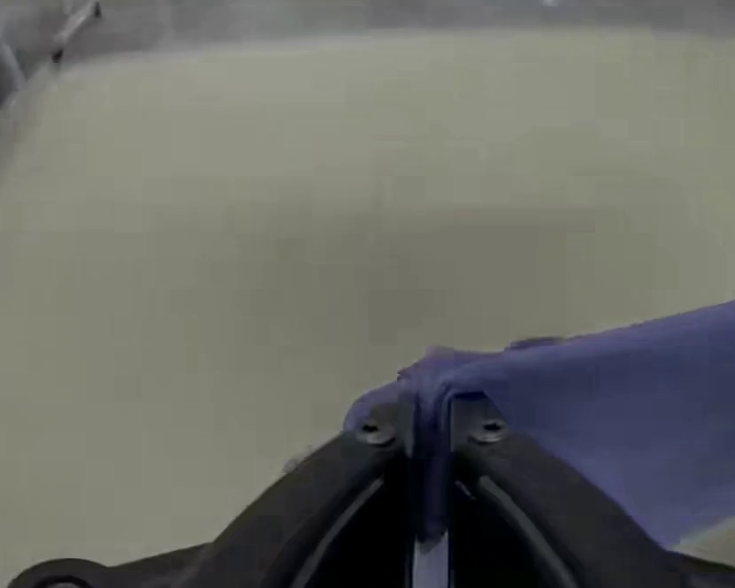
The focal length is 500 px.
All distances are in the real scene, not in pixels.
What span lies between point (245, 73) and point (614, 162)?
2.187 feet

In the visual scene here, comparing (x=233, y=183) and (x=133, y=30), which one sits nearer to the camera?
(x=233, y=183)

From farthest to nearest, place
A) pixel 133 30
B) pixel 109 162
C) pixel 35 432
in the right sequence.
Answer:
pixel 133 30
pixel 109 162
pixel 35 432

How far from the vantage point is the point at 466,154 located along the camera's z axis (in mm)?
700

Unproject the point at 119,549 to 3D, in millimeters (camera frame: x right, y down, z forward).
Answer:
(-254, 273, 450)

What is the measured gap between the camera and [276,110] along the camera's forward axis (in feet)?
2.586

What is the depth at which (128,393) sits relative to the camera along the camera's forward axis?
0.542 m

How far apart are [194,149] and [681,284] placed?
731mm

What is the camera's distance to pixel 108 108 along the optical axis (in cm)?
83.7

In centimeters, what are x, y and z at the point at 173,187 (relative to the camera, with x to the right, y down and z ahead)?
(-29.0, -14.6, 70.7)

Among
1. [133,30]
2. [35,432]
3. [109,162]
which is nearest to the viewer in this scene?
[35,432]

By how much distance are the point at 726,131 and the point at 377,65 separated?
0.647m

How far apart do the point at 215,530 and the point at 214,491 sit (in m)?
0.041

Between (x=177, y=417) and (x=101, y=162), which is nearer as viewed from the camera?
(x=177, y=417)

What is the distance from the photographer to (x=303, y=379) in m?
0.541

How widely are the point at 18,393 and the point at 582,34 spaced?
1156 mm

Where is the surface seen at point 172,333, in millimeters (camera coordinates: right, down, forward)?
(-232, 54, 581)

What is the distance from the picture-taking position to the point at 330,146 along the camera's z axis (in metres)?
0.730

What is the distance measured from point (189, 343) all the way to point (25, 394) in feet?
0.771

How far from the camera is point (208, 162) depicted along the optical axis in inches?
28.79

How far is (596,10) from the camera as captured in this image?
6.051 ft

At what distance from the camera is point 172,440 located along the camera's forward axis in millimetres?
512

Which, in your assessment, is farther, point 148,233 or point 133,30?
point 133,30
